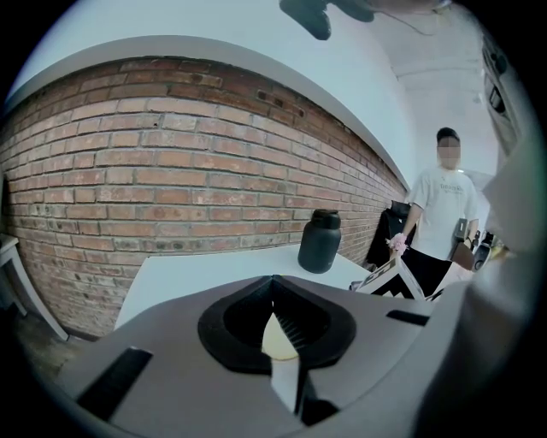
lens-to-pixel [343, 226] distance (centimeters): 83.6
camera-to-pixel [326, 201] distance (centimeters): 67.9
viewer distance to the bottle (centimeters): 40.1
